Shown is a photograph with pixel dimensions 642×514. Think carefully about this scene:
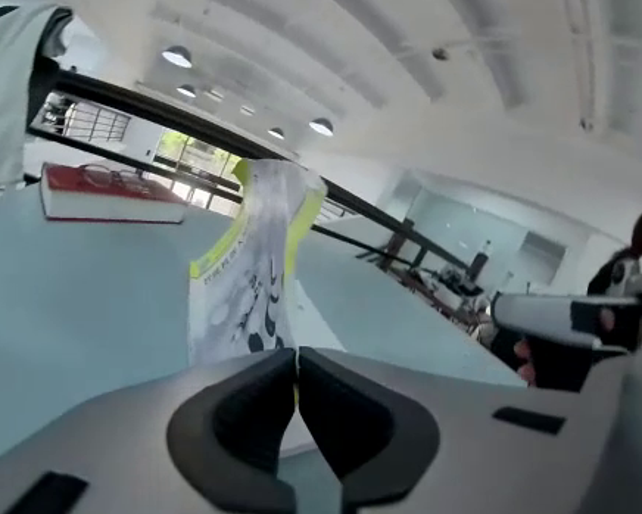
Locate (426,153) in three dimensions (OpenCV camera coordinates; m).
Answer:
(2.108, -1.990, 3.947)

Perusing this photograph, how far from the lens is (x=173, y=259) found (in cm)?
29.9

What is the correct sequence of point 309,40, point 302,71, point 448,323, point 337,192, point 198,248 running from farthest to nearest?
point 302,71
point 309,40
point 337,192
point 448,323
point 198,248

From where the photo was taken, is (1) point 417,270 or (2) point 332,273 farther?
(1) point 417,270

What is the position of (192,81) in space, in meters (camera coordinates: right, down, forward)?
(-3.362, -4.733, 4.323)

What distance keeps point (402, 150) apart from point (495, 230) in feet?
8.898

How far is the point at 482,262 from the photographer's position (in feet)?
9.114

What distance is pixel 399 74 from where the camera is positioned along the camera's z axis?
11.182 ft

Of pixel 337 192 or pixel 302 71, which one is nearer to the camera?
pixel 337 192

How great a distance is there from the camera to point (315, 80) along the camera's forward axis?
14.889ft

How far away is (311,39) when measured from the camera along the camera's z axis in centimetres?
321.3

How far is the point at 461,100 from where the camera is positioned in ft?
10.855

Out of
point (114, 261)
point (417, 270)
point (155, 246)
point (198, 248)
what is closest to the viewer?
point (114, 261)

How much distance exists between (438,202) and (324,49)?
448.2cm

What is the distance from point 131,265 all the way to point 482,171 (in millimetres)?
4336

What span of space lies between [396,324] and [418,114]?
528.1 cm

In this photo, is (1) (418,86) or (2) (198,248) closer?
(2) (198,248)

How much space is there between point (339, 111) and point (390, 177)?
2.973 meters

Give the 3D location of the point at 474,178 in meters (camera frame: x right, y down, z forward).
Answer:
(2.569, -1.244, 3.208)

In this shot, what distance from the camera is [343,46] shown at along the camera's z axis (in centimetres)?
320.9

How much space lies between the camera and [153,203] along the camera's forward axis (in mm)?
345

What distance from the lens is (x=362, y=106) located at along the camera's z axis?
16.499ft

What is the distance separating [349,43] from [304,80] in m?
1.970
